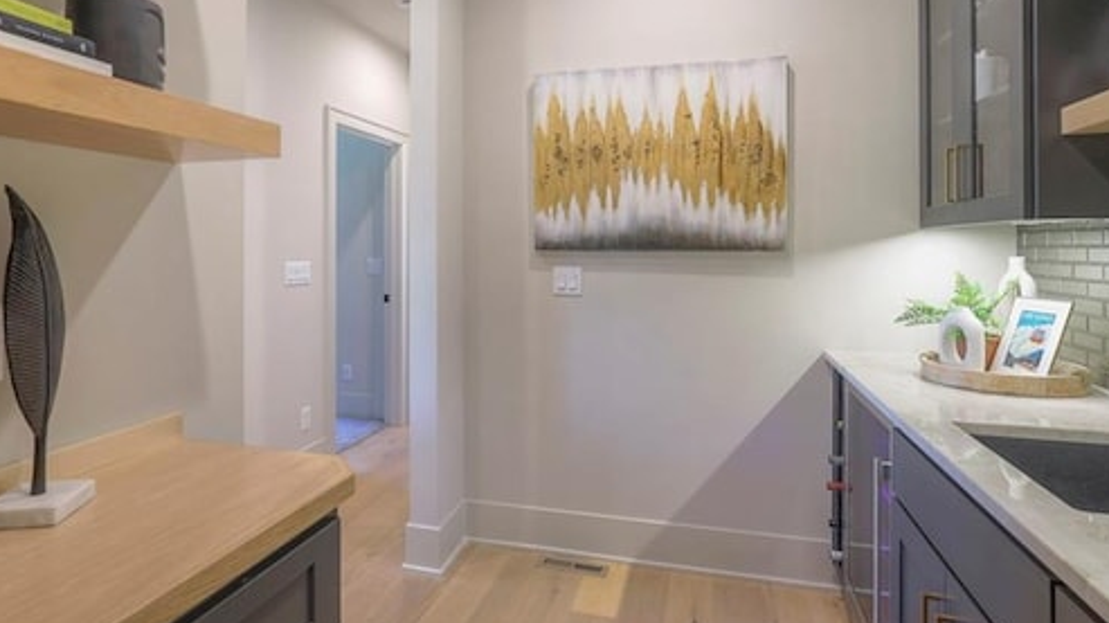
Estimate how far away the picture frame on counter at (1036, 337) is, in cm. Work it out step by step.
Opposite edges: (1044, 298), (1019, 375)
True span ≈ 22.6 cm
Span in the image = √((1044 - 1019)² + (375 - 298)²) = 81 px
Focal length ≈ 610 px
Distance = focal length · true span / span in the image = 610 · 22.6 / 81 = 170.2 cm
